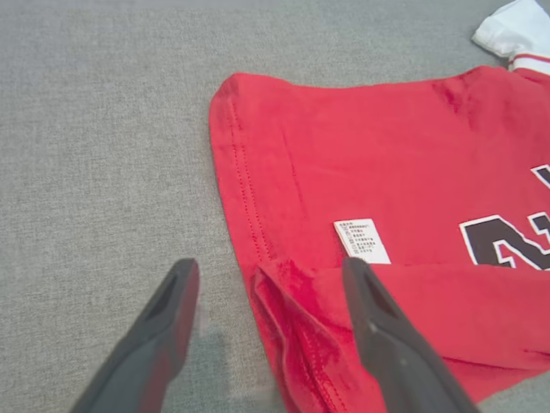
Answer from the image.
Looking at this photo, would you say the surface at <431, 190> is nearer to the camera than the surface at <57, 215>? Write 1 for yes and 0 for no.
0

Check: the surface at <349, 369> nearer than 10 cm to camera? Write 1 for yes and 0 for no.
0

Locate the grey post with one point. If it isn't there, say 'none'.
none

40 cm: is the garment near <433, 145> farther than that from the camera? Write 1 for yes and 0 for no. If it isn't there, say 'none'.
0

